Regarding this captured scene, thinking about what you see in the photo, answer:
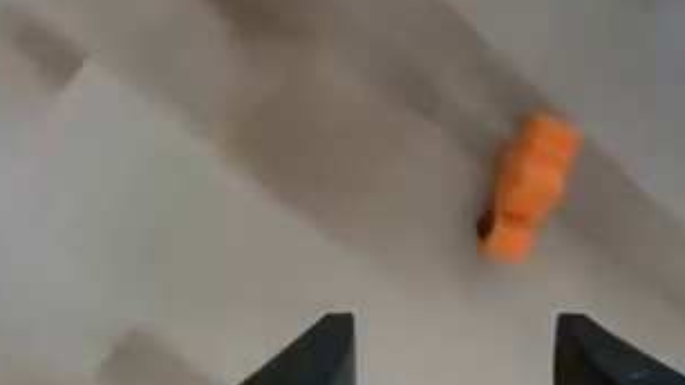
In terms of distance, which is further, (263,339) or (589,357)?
(263,339)

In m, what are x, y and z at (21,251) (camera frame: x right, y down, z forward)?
(-0.075, 0.014, 0.176)

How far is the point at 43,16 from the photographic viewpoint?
6.71 inches

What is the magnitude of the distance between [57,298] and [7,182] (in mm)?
29

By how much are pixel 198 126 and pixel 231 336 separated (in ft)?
0.167

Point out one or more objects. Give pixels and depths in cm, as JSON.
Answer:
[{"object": "lone orange trinket", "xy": [522, 189], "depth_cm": 15.9}]

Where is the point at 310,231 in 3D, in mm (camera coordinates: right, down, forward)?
(-7, 9, 176)

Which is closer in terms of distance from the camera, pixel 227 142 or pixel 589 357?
pixel 589 357

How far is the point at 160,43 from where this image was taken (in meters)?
0.171

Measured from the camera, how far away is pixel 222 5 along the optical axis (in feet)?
0.559

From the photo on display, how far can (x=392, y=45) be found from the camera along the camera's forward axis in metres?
0.171

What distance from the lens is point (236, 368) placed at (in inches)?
7.09

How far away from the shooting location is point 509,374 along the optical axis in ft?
0.592

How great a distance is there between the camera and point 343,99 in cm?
17.3

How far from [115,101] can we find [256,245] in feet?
0.149

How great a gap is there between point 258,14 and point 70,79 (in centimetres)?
4.5

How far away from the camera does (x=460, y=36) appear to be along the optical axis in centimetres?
17.1
